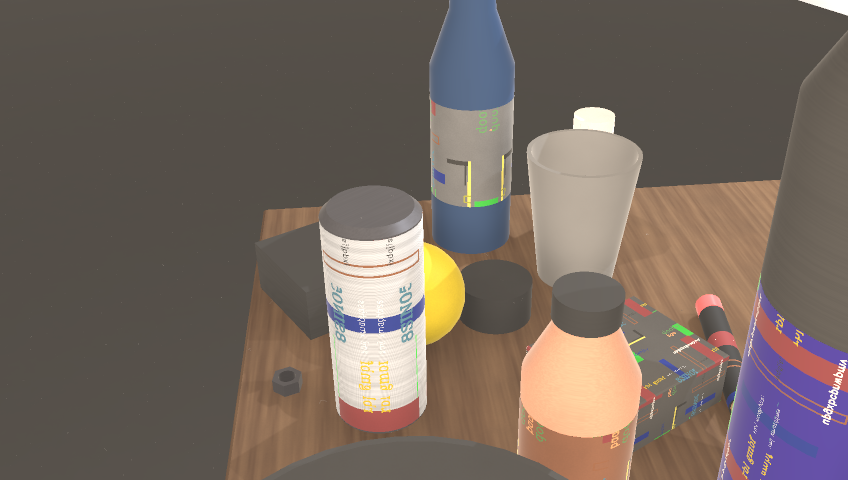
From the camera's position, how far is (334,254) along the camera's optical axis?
1.435 feet

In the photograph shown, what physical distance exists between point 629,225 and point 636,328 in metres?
0.19

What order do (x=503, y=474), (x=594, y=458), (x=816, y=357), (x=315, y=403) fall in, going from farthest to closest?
(x=315, y=403)
(x=594, y=458)
(x=503, y=474)
(x=816, y=357)

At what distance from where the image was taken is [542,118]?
2.97 meters

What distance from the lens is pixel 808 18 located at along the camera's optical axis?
3870mm

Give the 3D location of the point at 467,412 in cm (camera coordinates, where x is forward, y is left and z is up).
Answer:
(50.9, -2.5, -10.0)

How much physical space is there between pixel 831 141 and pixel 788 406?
10.6 cm

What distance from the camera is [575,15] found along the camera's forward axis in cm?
397.6

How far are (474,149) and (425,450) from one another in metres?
0.30

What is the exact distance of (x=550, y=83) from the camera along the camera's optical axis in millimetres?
3251

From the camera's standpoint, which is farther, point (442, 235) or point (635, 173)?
point (442, 235)

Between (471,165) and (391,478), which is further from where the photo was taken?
(471,165)

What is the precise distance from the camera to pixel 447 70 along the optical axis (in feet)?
1.94

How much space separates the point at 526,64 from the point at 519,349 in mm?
2991

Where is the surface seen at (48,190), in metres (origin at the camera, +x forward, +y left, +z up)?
(2.584, 1.105, 0.146)

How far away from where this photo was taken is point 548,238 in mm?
596

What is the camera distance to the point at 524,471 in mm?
346
